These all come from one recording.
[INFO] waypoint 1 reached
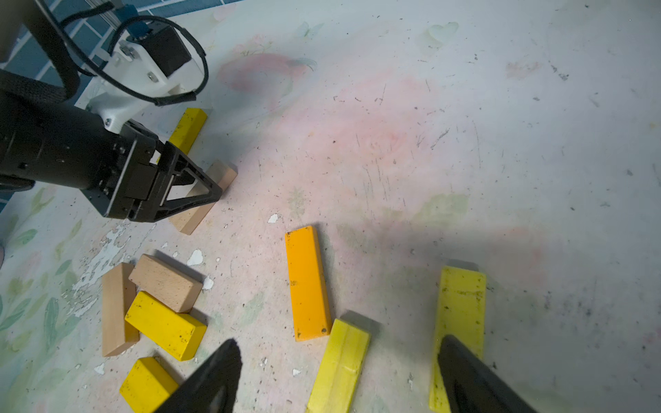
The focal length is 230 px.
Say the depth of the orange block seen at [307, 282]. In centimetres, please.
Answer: about 20.3 centimeters
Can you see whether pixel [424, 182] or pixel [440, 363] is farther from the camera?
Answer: pixel [424, 182]
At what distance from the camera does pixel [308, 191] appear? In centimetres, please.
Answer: about 25.4 centimeters
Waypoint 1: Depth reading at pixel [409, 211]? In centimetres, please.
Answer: about 21.5 centimeters
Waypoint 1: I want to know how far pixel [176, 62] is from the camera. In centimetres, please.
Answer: about 20.7 centimeters
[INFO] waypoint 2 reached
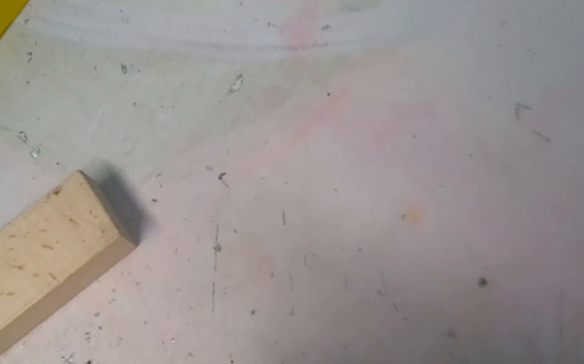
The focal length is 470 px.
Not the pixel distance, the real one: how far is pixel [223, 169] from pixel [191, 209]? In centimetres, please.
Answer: about 2.0 centimeters
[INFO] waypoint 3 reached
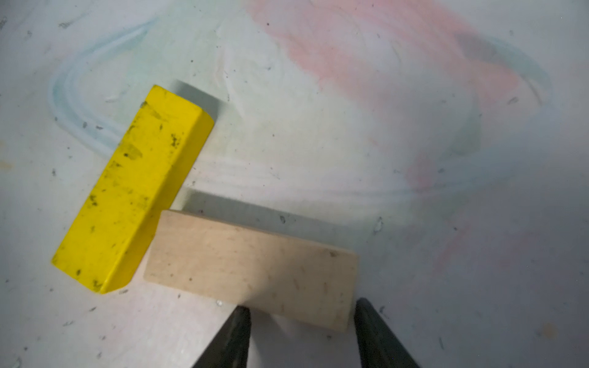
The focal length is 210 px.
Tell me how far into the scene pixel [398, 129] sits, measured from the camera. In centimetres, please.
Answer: about 11.1 centimeters
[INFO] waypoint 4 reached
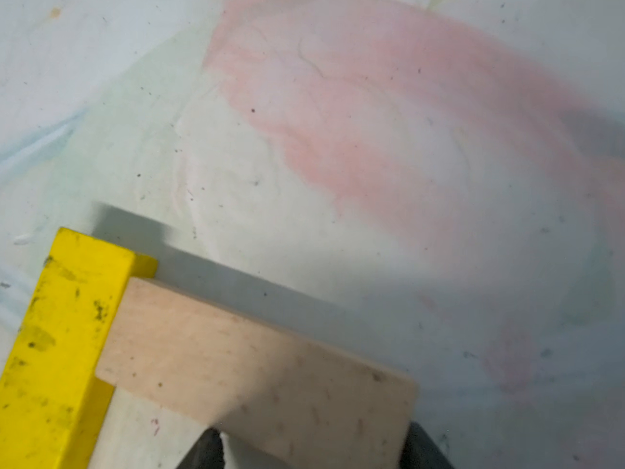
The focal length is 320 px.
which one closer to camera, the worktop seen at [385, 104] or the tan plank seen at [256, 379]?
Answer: the tan plank
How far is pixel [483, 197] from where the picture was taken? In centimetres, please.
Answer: about 11.1 centimeters
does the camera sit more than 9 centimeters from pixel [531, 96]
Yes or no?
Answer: yes
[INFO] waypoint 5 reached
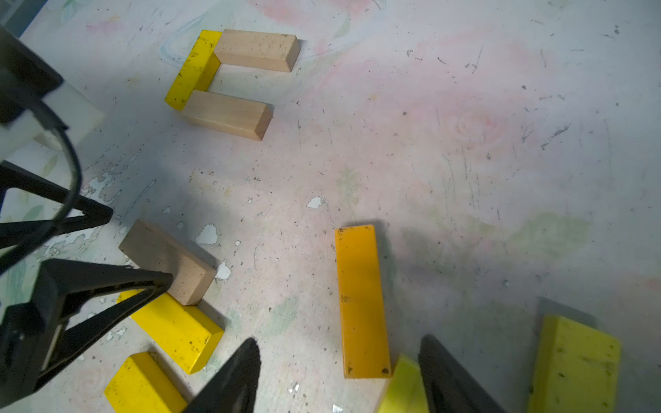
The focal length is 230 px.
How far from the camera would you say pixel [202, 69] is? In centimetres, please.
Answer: about 24.8 centimeters
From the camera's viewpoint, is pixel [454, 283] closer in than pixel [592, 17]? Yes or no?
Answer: yes
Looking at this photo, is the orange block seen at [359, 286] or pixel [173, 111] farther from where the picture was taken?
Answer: pixel [173, 111]
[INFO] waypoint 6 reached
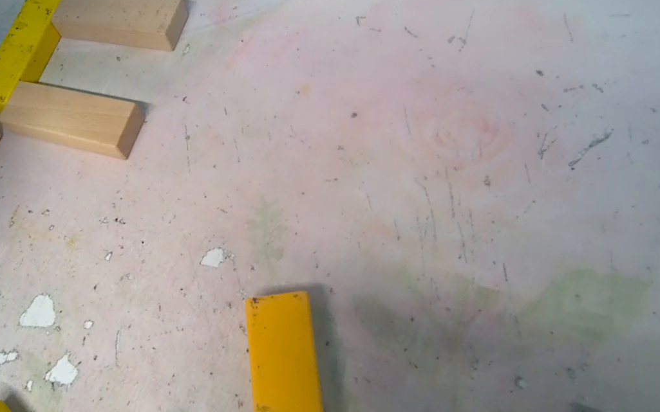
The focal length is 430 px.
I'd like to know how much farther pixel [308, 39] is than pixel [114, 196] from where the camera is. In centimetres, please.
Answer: about 4.1 centimeters
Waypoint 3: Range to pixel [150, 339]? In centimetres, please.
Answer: about 10.2 centimeters
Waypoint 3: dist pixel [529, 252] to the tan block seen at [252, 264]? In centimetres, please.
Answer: about 13.1 centimeters
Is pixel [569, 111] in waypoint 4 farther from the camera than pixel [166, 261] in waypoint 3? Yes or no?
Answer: yes
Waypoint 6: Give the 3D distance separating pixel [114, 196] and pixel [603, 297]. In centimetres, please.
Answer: about 24.4 centimeters
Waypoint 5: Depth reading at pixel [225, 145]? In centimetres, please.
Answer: about 23.3 centimeters
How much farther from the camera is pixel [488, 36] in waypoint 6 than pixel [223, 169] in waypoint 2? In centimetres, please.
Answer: 8.2 centimeters
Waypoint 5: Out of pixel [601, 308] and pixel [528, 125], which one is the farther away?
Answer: pixel [528, 125]
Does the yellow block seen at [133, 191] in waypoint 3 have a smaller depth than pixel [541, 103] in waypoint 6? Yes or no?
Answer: yes
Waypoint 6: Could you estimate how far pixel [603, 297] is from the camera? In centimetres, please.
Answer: about 21.3 centimeters
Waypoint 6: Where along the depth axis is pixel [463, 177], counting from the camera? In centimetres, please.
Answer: about 23.6 centimeters
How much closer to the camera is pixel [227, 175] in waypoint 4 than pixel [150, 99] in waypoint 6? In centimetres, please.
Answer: 14.2 centimeters
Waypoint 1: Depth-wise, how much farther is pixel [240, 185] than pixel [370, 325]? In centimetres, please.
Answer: about 9.5 centimeters
